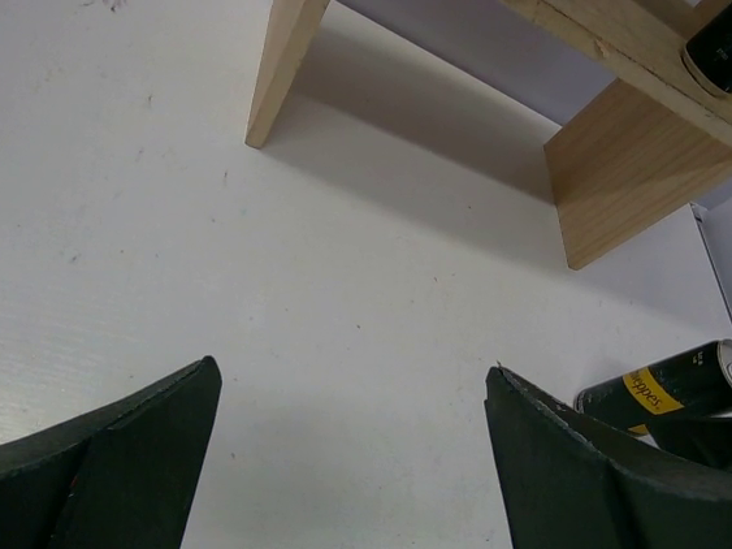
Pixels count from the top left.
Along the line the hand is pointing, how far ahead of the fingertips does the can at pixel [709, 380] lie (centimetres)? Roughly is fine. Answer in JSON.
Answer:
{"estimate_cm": 13}
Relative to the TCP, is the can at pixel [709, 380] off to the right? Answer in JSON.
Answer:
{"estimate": true}
